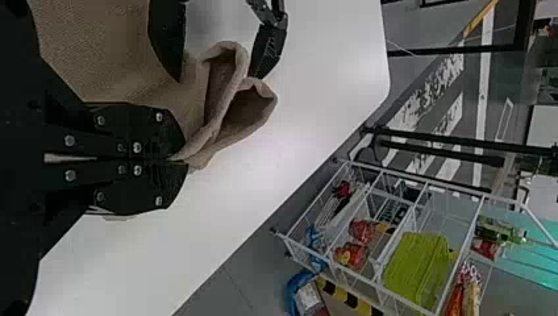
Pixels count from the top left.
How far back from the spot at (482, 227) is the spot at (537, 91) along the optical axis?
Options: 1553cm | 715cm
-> 715cm
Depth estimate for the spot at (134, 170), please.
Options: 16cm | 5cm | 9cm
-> 16cm
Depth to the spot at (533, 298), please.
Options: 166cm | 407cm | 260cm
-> 166cm
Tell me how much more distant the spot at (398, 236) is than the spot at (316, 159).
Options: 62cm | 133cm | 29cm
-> 133cm
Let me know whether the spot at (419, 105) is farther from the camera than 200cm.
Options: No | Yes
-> Yes
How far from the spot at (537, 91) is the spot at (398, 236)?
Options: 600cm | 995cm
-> 995cm
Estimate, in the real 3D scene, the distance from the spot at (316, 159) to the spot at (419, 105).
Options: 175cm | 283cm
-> 283cm
